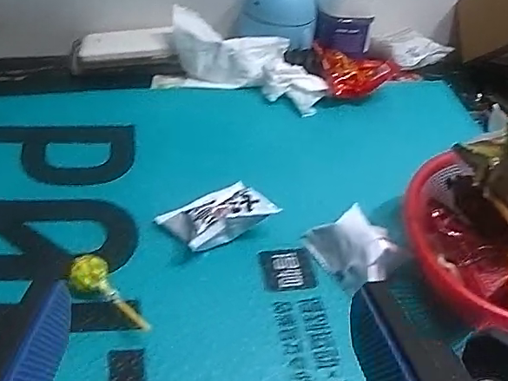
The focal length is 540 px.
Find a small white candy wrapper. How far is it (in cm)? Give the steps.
Pixel: (209, 221)
Opposite edges: (176, 236), (264, 197)
Size in the image = √((264 − 176)² + (236 − 197)²) = 96 px
Actual size ≈ 7.2 cm
Distance = focal length × actual size / size in the image = 540 × 7.2 / 96 = 40.5 cm
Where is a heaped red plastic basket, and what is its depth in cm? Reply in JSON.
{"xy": [441, 276], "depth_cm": 31.1}
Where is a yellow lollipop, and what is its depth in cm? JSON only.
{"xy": [89, 272], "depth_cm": 34.3}
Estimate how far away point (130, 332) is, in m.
0.332
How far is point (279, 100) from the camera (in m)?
0.547
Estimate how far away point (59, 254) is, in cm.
37.9
